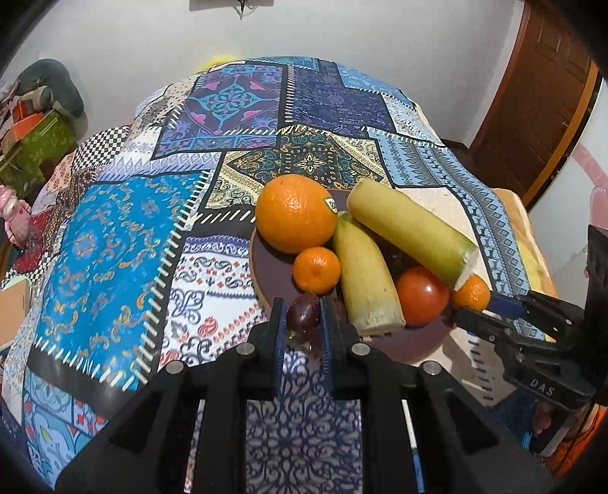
How much is the distance from the spot at pixel (460, 315) to the spot at pixel (338, 192) in centimetres? Say it as you would aloud.

eighteen centimetres

Please compute the straight-line distance between the spot at pixel (464, 132) and the spot at pixel (289, 120). [centimetres] Say it as you would aloud.

two hundred twenty-two centimetres

What's the length of the vector from the spot at pixel (345, 358) to the spot at pixel (243, 293) in centimetres? Say it as you would aloud.

twelve centimetres

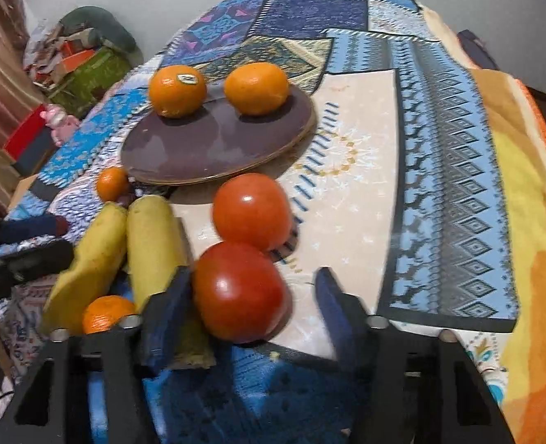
How much is the distance from the spot at pixel (302, 394) to the spot at pixel (341, 409) in centimetres? Say it as you would aloud.

two centimetres

Please compute the straight-line distance between the spot at pixel (48, 109) and the spot at pixel (422, 238). [centimetres] Say it as you would aloud.

one hundred seventeen centimetres

What's the length of the vector from the spot at pixel (77, 35) to the spot at pixel (149, 39) in centimetres? Say it as you would aloud.

fifty centimetres

